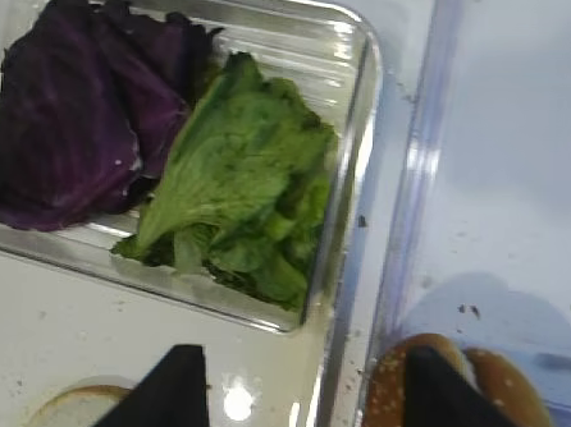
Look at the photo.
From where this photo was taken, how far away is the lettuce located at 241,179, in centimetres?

approx. 28 centimetres

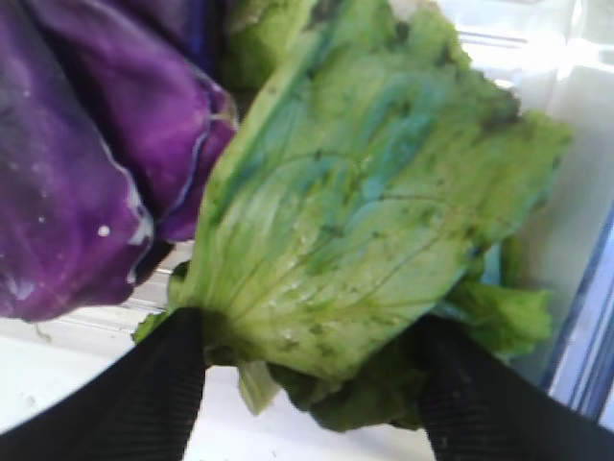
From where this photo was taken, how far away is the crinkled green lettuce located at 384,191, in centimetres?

approx. 9 centimetres

